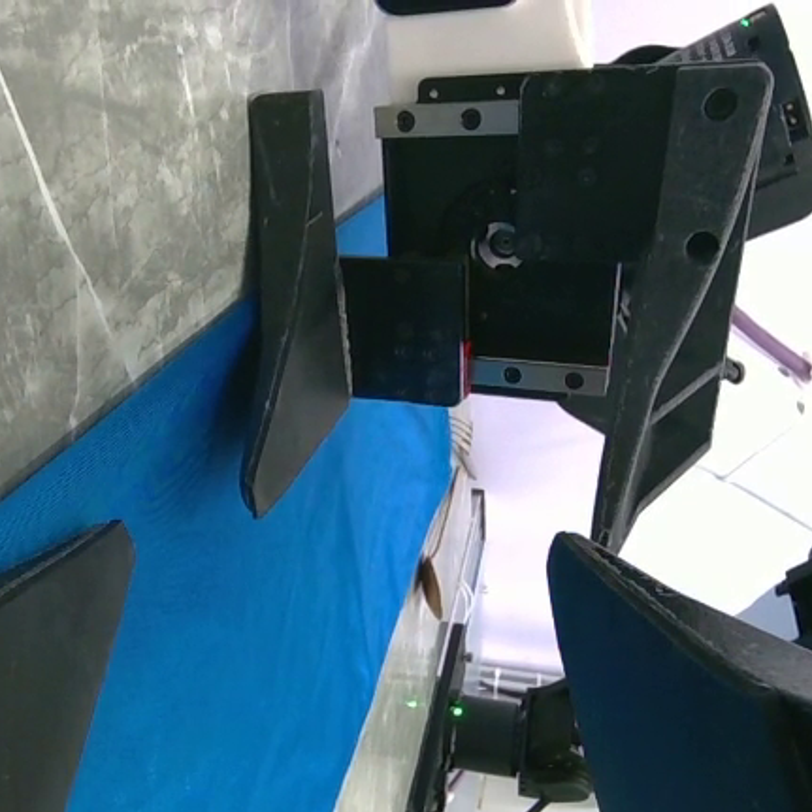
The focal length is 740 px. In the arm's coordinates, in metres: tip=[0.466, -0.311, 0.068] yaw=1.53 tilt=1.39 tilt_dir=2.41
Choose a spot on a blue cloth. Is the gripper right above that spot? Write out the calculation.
Blue cloth: pixel (259, 622)
Going straight down, the gripper lands at: (112, 532)
Error right in the picture ≈ 0.084 m
Error up in the picture ≈ -0.039 m
Picture right, in the arm's axes = (cos(yaw), sin(yaw)) = (cos(1.53), sin(1.53)) = (0.041, 0.999)
Picture up, in the arm's axes = (-sin(yaw), cos(yaw)) = (-0.999, 0.041)
Move = error right × picture right + error up × picture up = 0.084 × (0.041, 0.999) + (-0.039) × (-0.999, 0.041) = (0.042, 0.082) m
New position = tip + move = (0.466, -0.311) + (0.042, 0.082) = (0.508, -0.229) m
Length of the move = √(0.042² + 0.082²) = 0.092 m
Lined up (within 0.02 m)? 0.092 ≥ 0.02, so no
